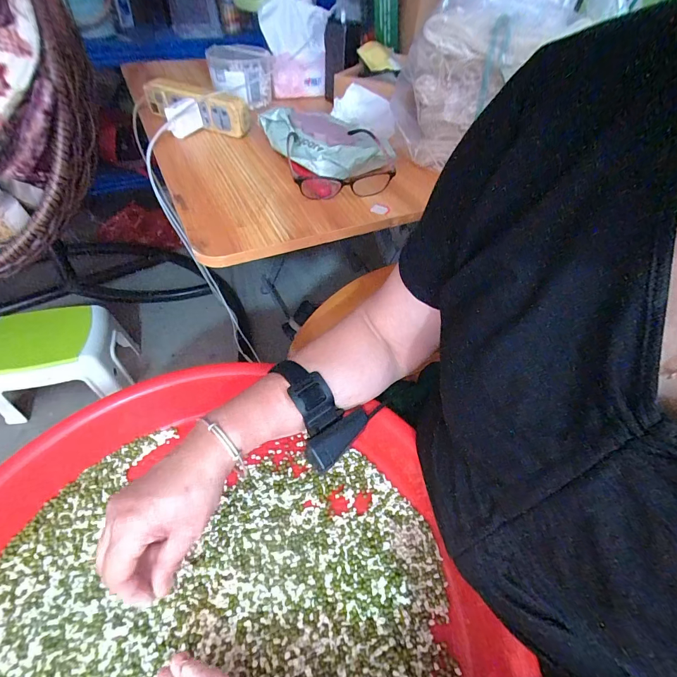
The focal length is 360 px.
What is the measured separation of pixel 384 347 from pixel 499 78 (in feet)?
1.25

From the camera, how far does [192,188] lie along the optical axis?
0.51 meters

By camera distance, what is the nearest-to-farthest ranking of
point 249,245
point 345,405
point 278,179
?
1. point 345,405
2. point 249,245
3. point 278,179

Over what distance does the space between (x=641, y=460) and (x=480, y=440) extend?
0.09m

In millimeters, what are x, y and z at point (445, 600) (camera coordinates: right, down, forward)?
(99, 244, 339)

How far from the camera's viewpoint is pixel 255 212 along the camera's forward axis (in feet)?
1.54

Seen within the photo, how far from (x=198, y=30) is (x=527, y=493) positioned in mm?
1795

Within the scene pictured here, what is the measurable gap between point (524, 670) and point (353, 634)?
132mm

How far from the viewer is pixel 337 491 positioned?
398mm

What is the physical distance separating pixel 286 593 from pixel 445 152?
1.932 feet

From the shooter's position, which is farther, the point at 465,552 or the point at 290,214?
the point at 290,214

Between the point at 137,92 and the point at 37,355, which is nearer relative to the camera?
the point at 37,355

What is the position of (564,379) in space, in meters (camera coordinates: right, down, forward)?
(0.121, 0.022, 0.195)

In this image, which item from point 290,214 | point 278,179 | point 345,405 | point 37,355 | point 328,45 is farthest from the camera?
point 37,355

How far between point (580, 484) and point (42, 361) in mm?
1077

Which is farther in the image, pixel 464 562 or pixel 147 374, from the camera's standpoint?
pixel 147 374

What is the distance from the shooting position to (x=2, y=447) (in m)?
0.94

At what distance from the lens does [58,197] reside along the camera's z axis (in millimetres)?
551

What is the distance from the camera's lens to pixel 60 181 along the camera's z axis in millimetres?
545

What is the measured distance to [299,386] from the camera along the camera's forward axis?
34.5 centimetres

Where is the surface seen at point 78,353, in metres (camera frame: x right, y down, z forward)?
(-0.639, 0.037, 0.894)

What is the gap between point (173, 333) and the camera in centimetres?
122.0

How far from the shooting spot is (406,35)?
768 mm
